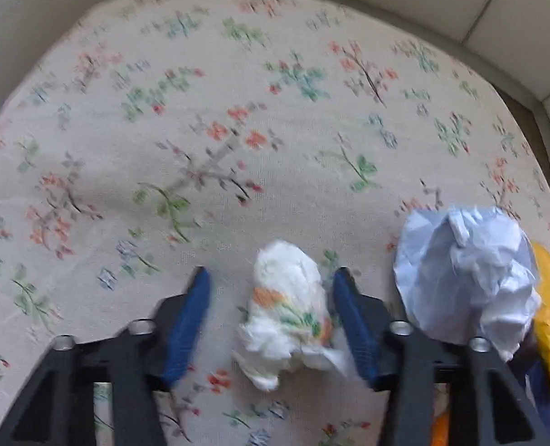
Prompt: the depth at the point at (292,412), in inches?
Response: ~4.2 inches.

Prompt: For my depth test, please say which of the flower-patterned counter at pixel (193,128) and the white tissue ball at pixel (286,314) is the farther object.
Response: The flower-patterned counter.

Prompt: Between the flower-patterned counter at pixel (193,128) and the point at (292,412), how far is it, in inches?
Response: ~5.8 inches.

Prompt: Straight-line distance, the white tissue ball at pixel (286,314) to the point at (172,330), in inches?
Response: ~1.6 inches.

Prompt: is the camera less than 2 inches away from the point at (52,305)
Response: Nope.

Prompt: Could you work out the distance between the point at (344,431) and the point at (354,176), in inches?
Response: ~5.1 inches.

